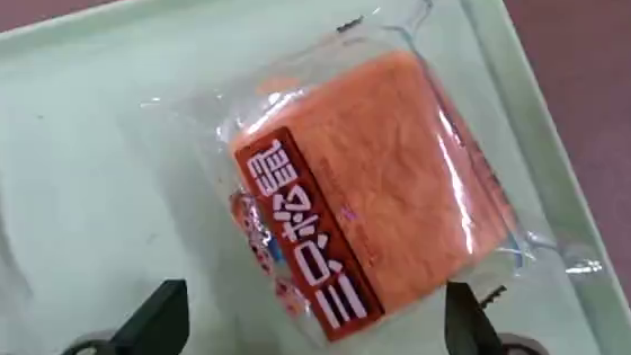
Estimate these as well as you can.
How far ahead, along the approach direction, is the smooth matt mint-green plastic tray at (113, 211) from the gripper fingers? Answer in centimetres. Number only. 2.0
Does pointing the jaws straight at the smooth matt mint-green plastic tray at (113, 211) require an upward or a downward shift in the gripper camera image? up
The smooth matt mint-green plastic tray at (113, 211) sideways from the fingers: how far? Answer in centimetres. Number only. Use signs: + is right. -8.4
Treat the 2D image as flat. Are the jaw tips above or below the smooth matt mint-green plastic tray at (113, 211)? below
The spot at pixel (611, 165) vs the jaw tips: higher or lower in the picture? higher
